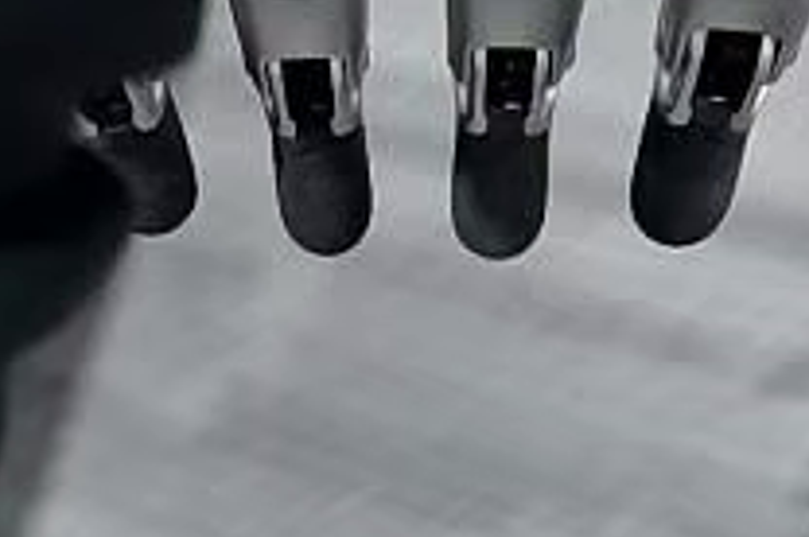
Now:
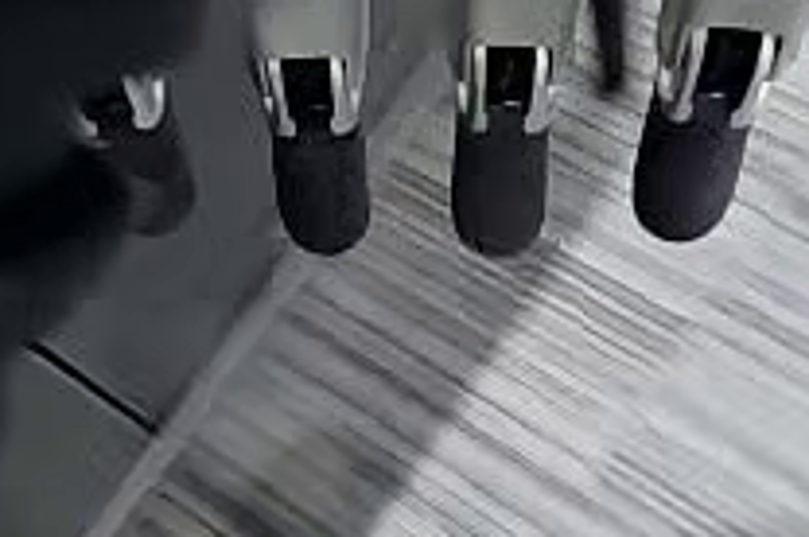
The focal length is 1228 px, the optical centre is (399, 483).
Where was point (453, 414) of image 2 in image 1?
[81, 402]
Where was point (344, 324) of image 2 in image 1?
out of view
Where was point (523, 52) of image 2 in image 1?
on the gripper
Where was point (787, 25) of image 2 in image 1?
on the gripper
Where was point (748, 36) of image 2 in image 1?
on the gripper
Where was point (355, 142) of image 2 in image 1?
on the gripper
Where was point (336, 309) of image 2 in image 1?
out of view
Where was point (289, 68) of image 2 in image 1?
on the gripper
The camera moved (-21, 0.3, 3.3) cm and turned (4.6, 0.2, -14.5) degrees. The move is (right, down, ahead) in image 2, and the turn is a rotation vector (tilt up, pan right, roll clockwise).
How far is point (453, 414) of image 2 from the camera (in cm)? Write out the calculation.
Match in image 1: (81, 402)
Lens distortion: small
With the camera's turn undone = (81, 402) rotated by (-4.6, -0.2, 14.5) degrees = (96, 422)
Disparity in x = 96 − 453 = -357 px
Pixels from centre = 96 − 399 = -303 px
Depth = (focal length × move right − pixels from centre × move ahead) ÷ disparity = (1228 × (-21) − (-303) × 3.3) ÷ (-357) = (-25788 − (-999.9)) ÷ (-357) = -24788.1 ÷ (-357) = 69.4 cm
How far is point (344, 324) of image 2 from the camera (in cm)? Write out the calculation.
Match in image 1: out of view, so can't triangulate
Depth ≈ 72.5 cm
